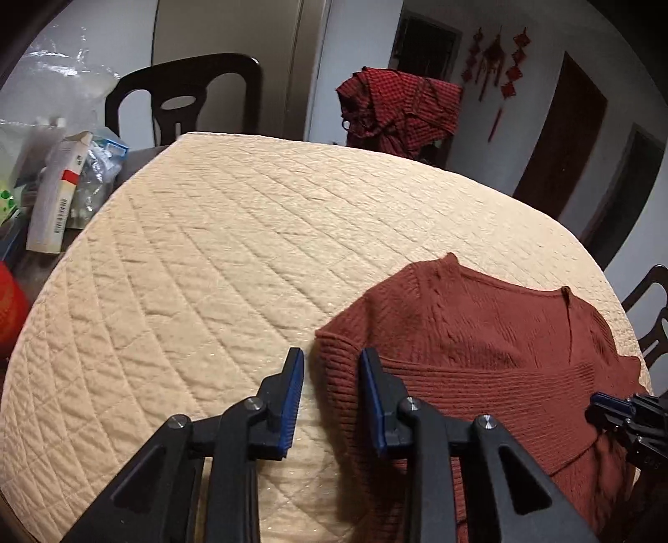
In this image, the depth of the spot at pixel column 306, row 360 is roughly 12 cm.
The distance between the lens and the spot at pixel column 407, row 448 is 6 cm.
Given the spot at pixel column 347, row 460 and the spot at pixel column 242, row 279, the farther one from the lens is the spot at pixel column 242, row 279.
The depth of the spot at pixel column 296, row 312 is 14 cm.
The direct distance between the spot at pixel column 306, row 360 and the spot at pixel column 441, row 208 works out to 24 cm.
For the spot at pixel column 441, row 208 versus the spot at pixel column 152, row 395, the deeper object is the spot at pixel column 441, row 208.
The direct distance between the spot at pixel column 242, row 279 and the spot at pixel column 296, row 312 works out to 4 cm.
